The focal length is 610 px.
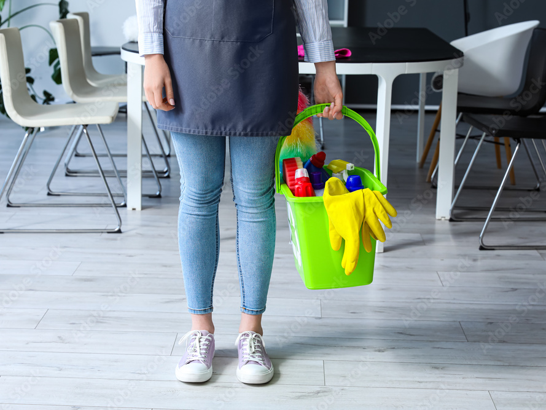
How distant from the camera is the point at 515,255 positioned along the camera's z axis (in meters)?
2.32

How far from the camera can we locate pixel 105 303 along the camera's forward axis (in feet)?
6.12

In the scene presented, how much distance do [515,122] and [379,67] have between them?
0.68 m

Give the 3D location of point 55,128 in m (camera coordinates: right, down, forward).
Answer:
(-1.62, -0.57, 4.52)

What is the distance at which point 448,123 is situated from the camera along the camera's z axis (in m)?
2.59

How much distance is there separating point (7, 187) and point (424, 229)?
1.99 metres

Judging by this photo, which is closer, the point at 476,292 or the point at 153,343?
the point at 153,343

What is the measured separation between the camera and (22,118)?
2.34m

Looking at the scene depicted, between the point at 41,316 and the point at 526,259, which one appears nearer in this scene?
the point at 41,316

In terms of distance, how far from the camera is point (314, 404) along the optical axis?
55.0 inches

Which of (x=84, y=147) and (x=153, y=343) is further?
(x=84, y=147)

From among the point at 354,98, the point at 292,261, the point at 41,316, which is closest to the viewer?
the point at 41,316

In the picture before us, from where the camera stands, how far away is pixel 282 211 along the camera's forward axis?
111 inches

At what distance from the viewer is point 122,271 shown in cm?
210

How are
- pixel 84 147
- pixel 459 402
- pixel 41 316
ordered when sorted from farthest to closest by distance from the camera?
pixel 84 147 → pixel 41 316 → pixel 459 402

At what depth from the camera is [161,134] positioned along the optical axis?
13.8 feet

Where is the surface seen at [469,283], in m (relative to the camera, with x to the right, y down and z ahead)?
(0.66, 0.26, 2.06)

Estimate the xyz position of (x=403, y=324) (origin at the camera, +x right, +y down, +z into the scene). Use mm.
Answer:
(380, 347, 1787)

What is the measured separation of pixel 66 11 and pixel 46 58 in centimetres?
76

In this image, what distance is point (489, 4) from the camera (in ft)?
17.2

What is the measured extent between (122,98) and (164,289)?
130 cm

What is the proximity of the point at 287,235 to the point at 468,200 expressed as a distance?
1.02m

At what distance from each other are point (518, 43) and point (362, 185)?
6.86ft
